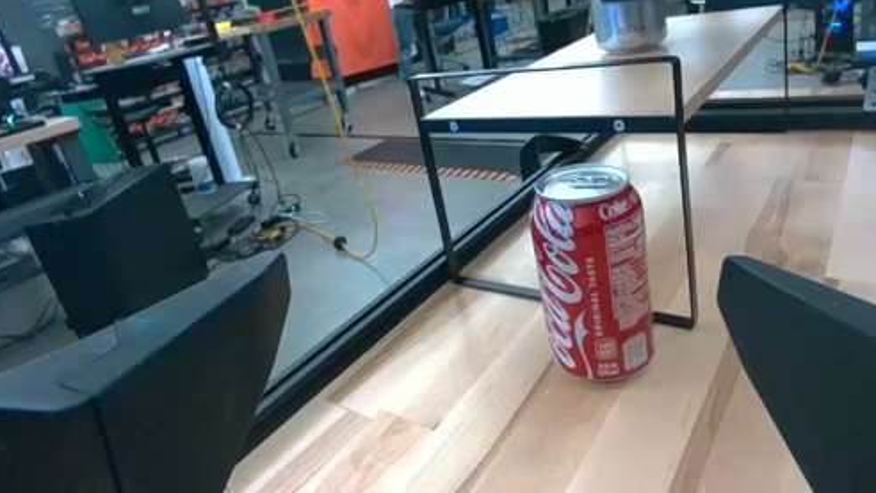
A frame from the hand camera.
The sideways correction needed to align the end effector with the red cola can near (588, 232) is six centimetres right.
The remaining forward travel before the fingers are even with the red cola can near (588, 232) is nineteen centimetres.
